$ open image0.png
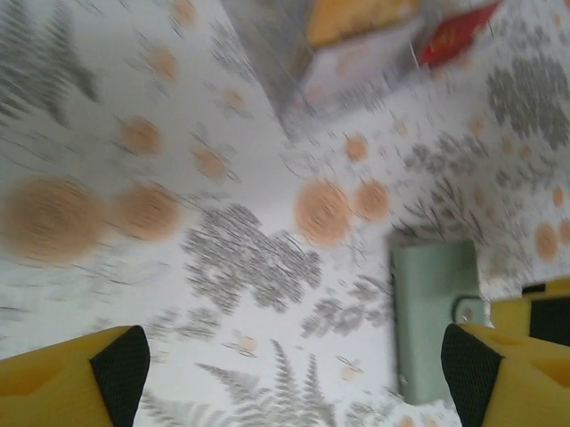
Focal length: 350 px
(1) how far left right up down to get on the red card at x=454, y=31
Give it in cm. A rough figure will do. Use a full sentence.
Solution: For the TCP to aim directly at the red card at x=454, y=31, the required in-plane correction is 12 cm right and 8 cm up.
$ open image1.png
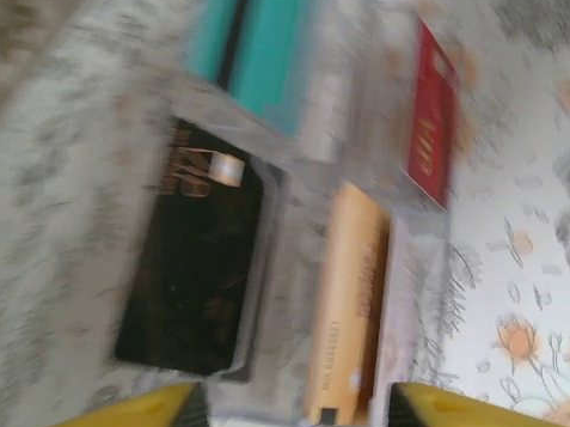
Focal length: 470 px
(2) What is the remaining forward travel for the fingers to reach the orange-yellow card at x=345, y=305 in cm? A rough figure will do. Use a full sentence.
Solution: Looking down the gripper's axis, the fingertips are behind the orange-yellow card at x=345, y=305 by 8 cm.
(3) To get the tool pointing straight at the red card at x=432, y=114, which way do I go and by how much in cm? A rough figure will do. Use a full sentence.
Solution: The planar move that aligns the end effector with the red card at x=432, y=114 is 7 cm right and 2 cm up.
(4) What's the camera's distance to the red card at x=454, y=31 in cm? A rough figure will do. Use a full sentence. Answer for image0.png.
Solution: From the lens, the red card at x=454, y=31 is about 25 cm away.
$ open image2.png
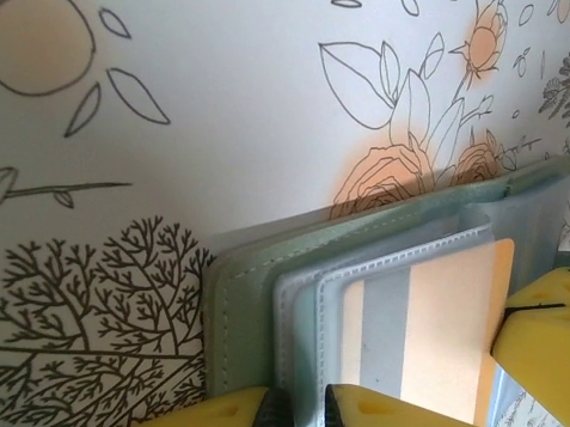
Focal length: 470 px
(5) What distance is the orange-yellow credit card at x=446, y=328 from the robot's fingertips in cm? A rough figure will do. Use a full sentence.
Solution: The straight-line distance between the gripper tips and the orange-yellow credit card at x=446, y=328 is 5 cm.
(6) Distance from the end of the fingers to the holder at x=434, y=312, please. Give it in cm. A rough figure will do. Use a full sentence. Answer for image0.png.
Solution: From the end effector fingertips to the holder at x=434, y=312 it is 17 cm.
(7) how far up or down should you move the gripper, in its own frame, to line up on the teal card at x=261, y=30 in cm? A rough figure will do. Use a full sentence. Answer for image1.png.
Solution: In the end effector frame, the vertical misalignment between the approach axis and the teal card at x=261, y=30 is 6 cm up.
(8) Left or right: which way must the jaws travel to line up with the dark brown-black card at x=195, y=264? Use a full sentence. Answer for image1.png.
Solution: To line up with the dark brown-black card at x=195, y=264, the gripper must shift left.
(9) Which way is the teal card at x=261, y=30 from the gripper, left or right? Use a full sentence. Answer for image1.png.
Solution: To reach the teal card at x=261, y=30, the hand has to go left.
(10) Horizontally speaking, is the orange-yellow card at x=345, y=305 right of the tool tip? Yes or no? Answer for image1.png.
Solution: Yes
